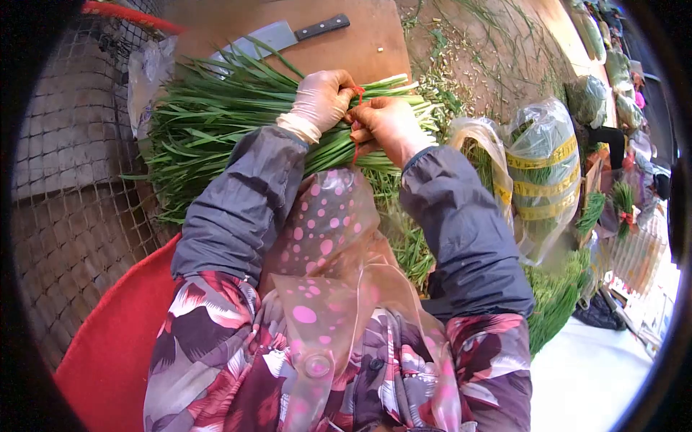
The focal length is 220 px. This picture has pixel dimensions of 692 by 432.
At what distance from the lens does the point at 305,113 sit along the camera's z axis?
231 mm

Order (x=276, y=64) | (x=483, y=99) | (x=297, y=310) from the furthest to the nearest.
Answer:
(x=483, y=99) → (x=276, y=64) → (x=297, y=310)

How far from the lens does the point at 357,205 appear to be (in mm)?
310

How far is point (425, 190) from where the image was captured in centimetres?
20.1

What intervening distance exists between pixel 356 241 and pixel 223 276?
0.676 ft

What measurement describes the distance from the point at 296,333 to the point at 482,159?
0.833 m

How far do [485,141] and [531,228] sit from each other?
50.2cm

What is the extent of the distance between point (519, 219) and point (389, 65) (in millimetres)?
888

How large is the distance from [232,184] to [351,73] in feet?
0.923

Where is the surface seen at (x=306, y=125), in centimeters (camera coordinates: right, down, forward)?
(-4.7, -10.0, 23.1)

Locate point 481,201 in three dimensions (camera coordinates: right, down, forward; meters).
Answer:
(0.136, -0.014, 0.198)

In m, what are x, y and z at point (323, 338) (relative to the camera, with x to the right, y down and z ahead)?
(-0.021, 0.104, 0.165)

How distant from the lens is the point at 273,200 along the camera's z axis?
0.230 meters

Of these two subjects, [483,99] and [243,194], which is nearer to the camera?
[243,194]

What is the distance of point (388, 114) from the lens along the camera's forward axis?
23.1 centimetres

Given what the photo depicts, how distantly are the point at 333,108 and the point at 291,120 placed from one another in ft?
0.169

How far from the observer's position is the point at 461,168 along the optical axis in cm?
21.7

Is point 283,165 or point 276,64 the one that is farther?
point 276,64

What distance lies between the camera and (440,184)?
193 millimetres

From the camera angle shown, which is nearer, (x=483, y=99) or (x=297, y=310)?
(x=297, y=310)

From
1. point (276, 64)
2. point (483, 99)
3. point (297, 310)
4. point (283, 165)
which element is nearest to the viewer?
point (297, 310)

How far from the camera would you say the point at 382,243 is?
54.8 centimetres

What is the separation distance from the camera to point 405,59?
336 mm
